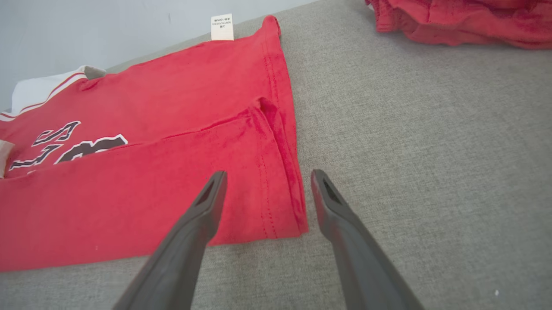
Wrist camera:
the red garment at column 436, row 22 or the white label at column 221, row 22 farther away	the white label
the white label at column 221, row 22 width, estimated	2.5cm
